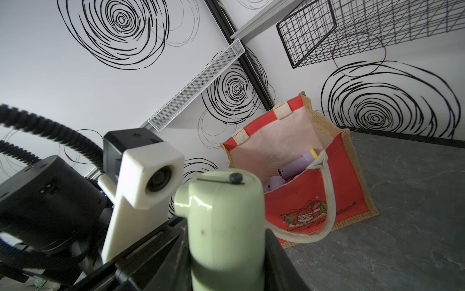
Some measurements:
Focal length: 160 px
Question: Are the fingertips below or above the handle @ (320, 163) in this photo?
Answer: below

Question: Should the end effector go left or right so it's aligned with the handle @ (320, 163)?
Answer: right

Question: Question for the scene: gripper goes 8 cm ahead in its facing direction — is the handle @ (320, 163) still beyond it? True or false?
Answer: true

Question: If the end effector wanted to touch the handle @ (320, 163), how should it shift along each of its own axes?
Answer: 13.9 cm to the right, 4.5 cm down and 14.8 cm forward

